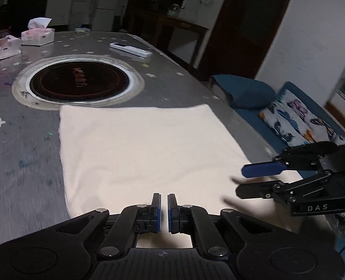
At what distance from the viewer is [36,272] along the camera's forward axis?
0.110 ft

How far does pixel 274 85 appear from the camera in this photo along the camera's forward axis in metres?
1.640

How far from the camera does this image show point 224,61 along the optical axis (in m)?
2.206

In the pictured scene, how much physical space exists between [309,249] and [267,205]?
0.703ft

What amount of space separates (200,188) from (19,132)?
26.6cm

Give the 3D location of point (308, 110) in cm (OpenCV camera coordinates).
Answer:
(114.2, -26.9, 125.0)

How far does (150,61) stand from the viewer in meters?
0.572

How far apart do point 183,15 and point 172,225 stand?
9.865ft

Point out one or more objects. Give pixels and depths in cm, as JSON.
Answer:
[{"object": "grey starred table", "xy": [12, 167], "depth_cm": 16.2}, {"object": "butterfly cushion", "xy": [298, 119], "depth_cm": 125.3}, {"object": "cream shirt", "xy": [143, 149], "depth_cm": 24.6}, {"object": "round black hob", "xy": [78, 82], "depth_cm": 35.7}, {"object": "white remote", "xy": [130, 50], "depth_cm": 57.6}]

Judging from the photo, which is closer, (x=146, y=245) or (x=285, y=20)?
(x=146, y=245)

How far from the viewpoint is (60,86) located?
0.324m

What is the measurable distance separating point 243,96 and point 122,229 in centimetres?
126.9

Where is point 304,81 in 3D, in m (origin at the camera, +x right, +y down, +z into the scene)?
(1.251, -0.580, 1.372)

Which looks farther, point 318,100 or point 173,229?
point 318,100

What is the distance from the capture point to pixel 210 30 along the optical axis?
2.136m

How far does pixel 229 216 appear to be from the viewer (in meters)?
0.086

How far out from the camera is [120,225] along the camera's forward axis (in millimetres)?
78

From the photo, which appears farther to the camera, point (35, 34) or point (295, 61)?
point (295, 61)
